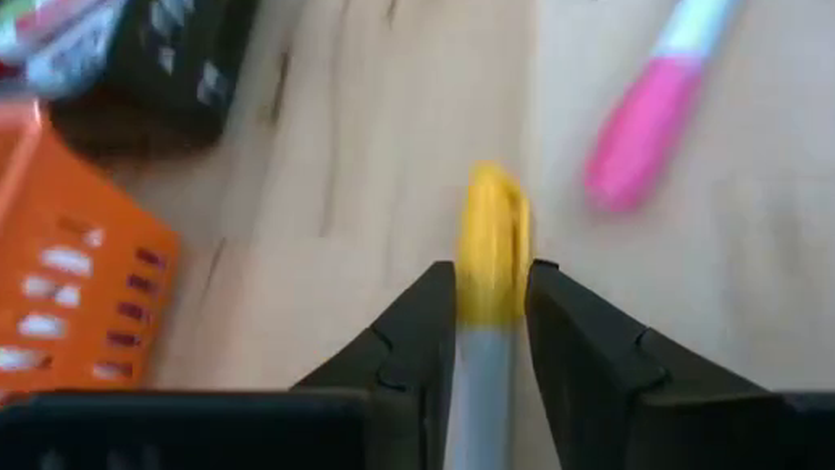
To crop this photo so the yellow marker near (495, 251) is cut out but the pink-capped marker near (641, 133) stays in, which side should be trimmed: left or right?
left

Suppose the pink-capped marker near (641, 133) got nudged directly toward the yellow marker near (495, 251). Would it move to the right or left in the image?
left

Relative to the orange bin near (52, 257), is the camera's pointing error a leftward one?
no

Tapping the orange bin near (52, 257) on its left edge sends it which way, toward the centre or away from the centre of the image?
toward the centre

